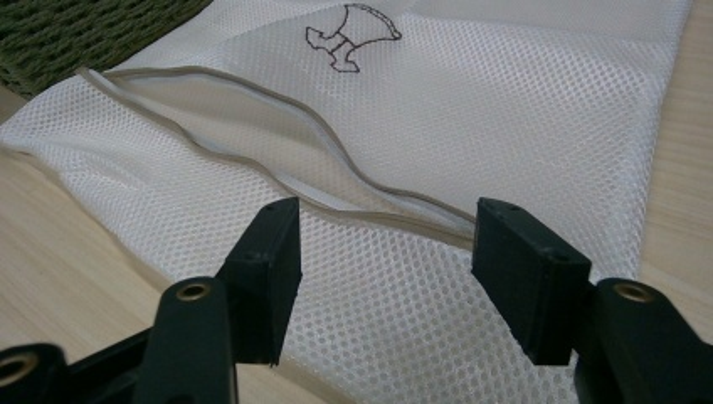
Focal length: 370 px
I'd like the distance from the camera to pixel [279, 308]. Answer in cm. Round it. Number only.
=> 8
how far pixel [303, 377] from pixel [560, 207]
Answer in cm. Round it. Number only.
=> 14
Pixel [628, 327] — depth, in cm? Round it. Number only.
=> 6
